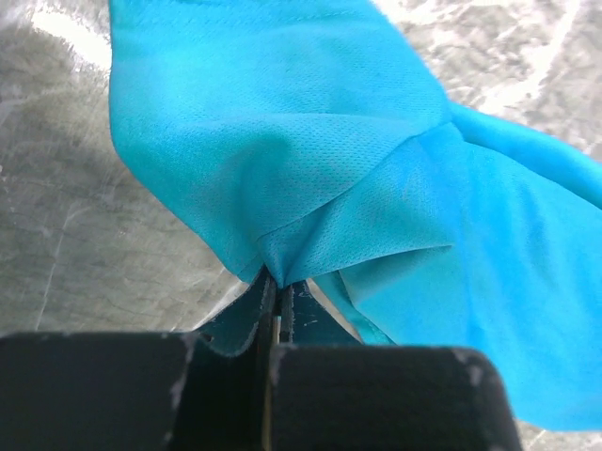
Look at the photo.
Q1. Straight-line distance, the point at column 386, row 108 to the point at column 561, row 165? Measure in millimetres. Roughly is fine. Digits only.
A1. 125

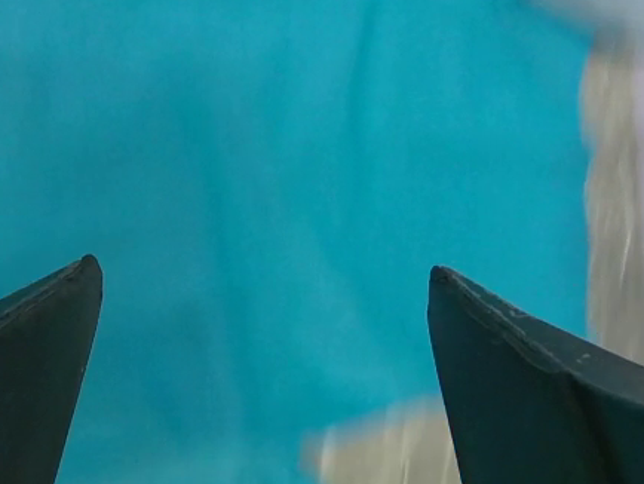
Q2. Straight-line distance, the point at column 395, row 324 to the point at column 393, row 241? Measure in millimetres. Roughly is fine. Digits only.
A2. 61

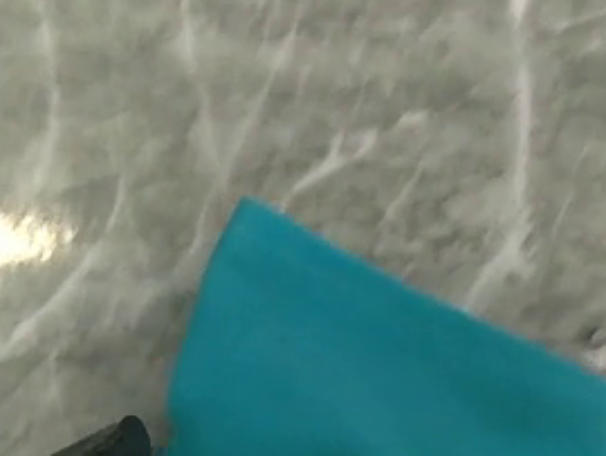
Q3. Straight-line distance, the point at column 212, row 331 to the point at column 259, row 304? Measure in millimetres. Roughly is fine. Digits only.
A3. 13

